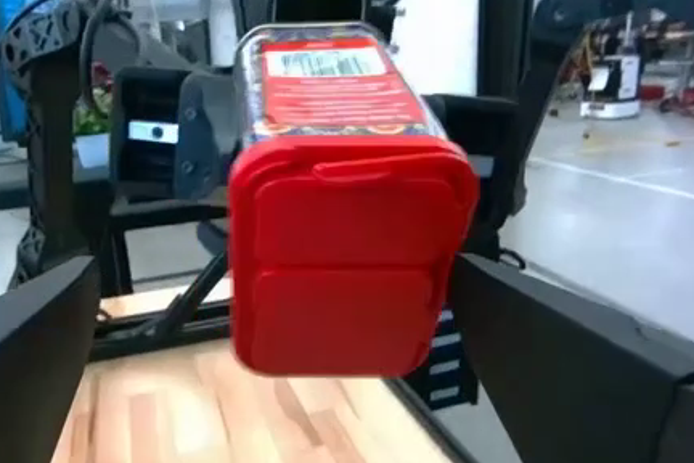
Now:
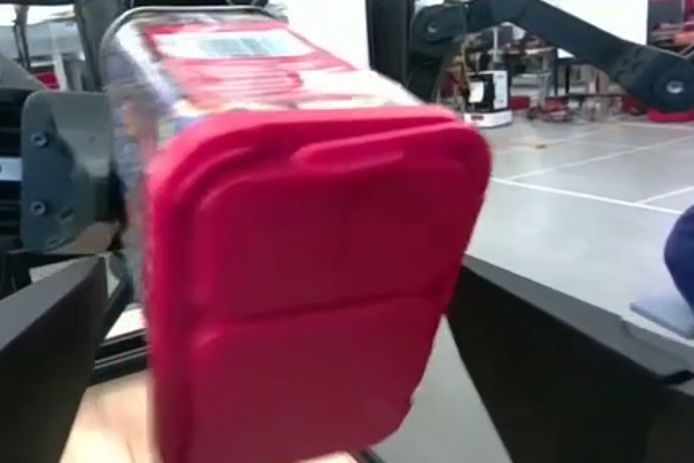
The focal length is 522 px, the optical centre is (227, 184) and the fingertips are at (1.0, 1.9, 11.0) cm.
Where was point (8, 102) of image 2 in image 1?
[170, 80]
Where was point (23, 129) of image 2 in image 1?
[180, 104]
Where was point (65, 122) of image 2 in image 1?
[210, 101]
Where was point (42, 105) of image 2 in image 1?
[195, 86]
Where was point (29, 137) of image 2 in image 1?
[184, 111]
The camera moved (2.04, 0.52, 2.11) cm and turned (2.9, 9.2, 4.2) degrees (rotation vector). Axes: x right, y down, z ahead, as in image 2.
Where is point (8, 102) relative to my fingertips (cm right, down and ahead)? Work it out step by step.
Same point in image 1: (170, 80)
Lens distortion: small
With the camera's turn undone = (170, 80) rotated by (-2.9, -9.2, -4.2) degrees = (77, 112)
Parallax in x = 77 - 8 = 69 px
Pixels from centre = 77 - 227 = -150 px
Depth = (focal length · move right - pixels from centre · move ahead) / parallax = (522 · 2.04 - (-150) · 2.11) / 69 = (1064.88 - (-316.5)) / 69 = 1381.38 / 69 = 20.0 cm
Right of the camera = (x - centre x) · depth / focal length = (8 - 227) · 20.0 / 522 = -8.4 cm
Down from the camera = (y - centre y) · depth / focal length = (102 - 184) · 20.0 / 522 = -3.1 cm
From the fingertips = (right, down, depth) - fingertips = (-8.4, -3.1, 20.0) - (1.0, 1.9, 11.0) = (-9.4, -5.0, 9.0) cm
If I closed now, would that point be between the fingertips? no
